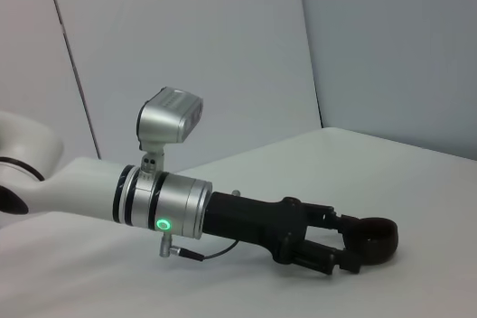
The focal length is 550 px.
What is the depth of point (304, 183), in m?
0.752
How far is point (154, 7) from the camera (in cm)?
85.6
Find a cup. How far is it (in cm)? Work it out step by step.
Location: (370, 238)
Opposite edges: (343, 241), (397, 241)
Size in pixels = 397 - 343 = 54 px
True size ≈ 5.1 cm
Distance = focal length × true size / size in pixels = 550 × 5.1 / 54 = 51.9 cm
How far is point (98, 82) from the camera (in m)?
0.842
